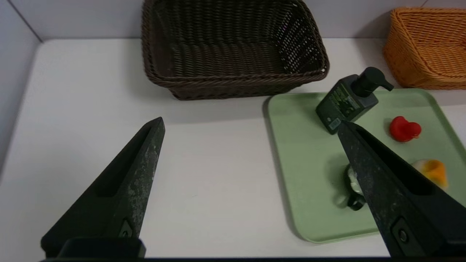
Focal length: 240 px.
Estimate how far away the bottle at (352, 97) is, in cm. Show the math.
Physical span ≈ 6.5 cm
Edges: (339, 80), (364, 113)
Span in the image = √((364 - 339)² + (113 - 80)²) = 41 px
Distance = focal length × physical span / span in the image = 240 × 6.5 / 41 = 38.0 cm
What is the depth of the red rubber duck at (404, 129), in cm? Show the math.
Physical span ≈ 4.1 cm
Edges: (399, 141), (408, 121)
Span in the image = √((408 - 399)² + (141 - 121)²) = 22 px
Distance = focal length × physical span / span in the image = 240 × 4.1 / 22 = 44.7 cm
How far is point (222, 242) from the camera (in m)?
0.342
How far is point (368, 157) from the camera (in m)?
0.095
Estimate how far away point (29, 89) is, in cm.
42.6
